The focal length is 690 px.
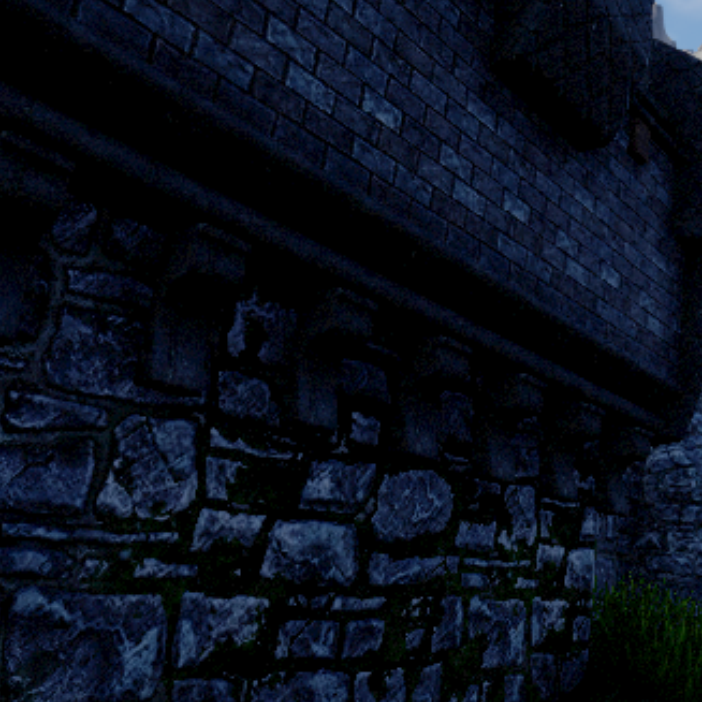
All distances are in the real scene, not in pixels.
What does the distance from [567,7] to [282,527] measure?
4.09 meters

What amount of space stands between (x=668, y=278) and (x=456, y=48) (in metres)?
3.62

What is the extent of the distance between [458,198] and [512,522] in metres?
2.77

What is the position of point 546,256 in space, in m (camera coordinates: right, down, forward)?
(1.49, -0.74, 5.53)

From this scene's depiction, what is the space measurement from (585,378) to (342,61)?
3542 millimetres

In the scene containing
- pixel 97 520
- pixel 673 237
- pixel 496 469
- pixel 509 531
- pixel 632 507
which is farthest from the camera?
pixel 632 507

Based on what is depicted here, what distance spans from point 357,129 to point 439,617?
3478 mm

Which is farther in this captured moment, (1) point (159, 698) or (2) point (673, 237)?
(2) point (673, 237)

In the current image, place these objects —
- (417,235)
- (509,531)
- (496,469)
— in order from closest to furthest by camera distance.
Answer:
(417,235), (496,469), (509,531)

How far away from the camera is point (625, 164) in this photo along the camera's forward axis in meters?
6.62

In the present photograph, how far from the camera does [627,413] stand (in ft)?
21.4

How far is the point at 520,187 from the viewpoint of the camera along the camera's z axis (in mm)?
5318

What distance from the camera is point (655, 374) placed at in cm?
668

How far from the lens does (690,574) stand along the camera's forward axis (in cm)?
1320

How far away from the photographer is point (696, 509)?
1364 centimetres

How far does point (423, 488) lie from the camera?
5.08 meters

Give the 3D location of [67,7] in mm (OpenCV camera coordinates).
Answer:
(-1219, -1470, 2842)

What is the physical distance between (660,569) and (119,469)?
12566 mm

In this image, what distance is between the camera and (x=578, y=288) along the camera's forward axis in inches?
231

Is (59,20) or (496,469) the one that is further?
(496,469)

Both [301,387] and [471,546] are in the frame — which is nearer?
[301,387]

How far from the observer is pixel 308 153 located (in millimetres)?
3791

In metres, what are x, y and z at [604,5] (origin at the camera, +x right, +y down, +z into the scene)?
(1.83, -2.54, 5.26)
